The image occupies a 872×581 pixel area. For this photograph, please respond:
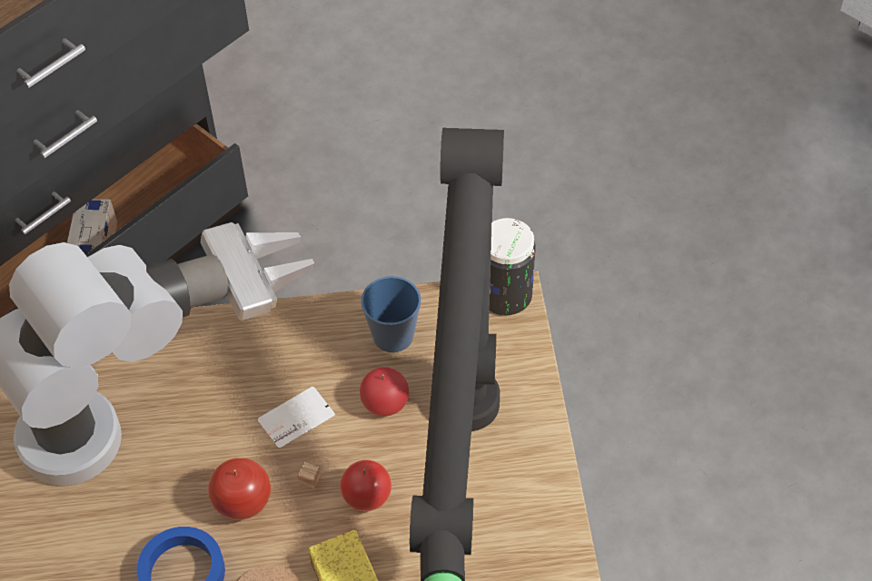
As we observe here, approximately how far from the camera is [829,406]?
2599mm

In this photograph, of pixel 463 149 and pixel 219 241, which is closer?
pixel 463 149

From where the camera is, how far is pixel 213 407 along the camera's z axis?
1.893 meters

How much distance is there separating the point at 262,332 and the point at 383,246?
888 mm

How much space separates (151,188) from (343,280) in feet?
1.468

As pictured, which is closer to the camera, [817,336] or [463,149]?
[463,149]

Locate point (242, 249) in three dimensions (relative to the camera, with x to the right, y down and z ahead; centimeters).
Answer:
(-24.9, -5.3, 187.2)

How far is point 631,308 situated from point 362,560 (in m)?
1.144

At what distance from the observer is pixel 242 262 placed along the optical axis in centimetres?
186.1

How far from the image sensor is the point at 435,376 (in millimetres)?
1622

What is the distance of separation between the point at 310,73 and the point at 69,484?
4.856 ft

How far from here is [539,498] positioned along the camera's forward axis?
5.928 ft

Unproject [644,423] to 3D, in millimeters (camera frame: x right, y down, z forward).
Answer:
(369, 236, 2583)

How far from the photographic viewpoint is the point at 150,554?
1743 mm

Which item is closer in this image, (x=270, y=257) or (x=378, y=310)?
(x=378, y=310)

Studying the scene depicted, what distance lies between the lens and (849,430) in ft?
8.428

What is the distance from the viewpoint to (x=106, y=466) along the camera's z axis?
1.837 meters
